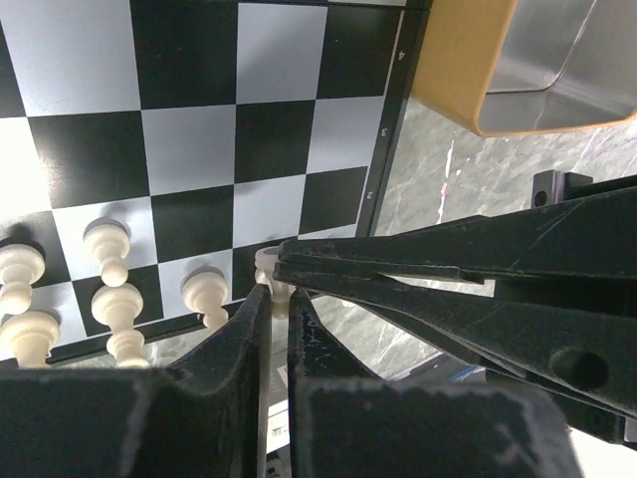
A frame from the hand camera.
In the depth comparison of pixel (592, 325) and pixel (42, 208), the closer one is pixel (592, 325).
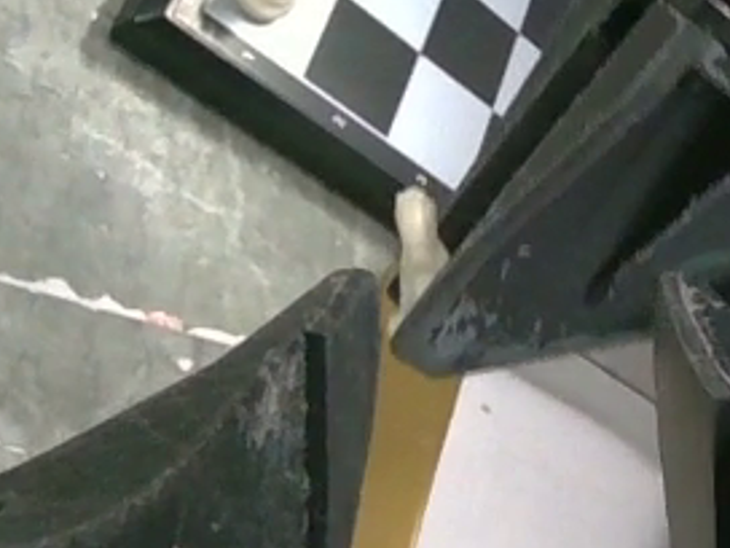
In the depth comparison of pixel (613, 304) and pixel (430, 530), the closer one is pixel (613, 304).
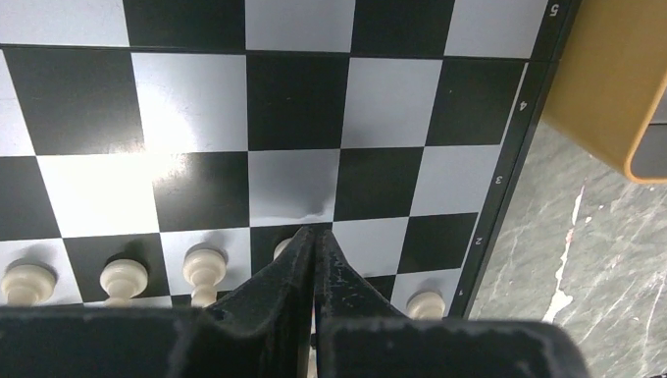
In the depth comparison of pixel (590, 205) and pixel (371, 117), the closer one is pixel (371, 117).
